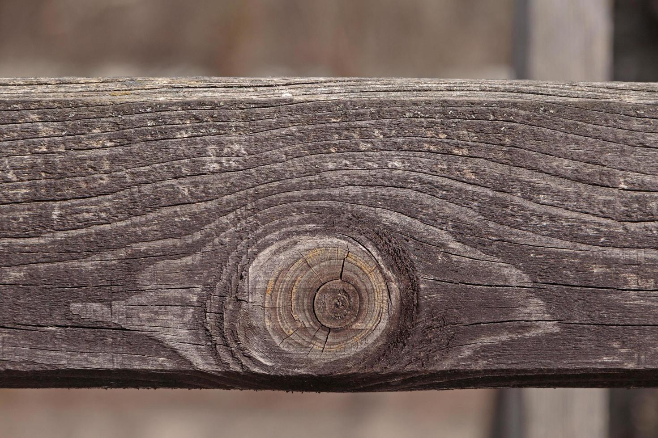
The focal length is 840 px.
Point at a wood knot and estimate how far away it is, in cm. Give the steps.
Pixel: (315, 303)
Endpoints: (223, 320), (399, 288)
Apparent span = √((399 - 223)² + (320 - 288)²) = 179 px
Real span ≈ 5.1 cm
Depth = focal length · real span / apparent span = 840 · 5.1 / 179 = 23.9 cm
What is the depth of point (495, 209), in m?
0.239
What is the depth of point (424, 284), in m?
0.238
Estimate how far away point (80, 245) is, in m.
0.237
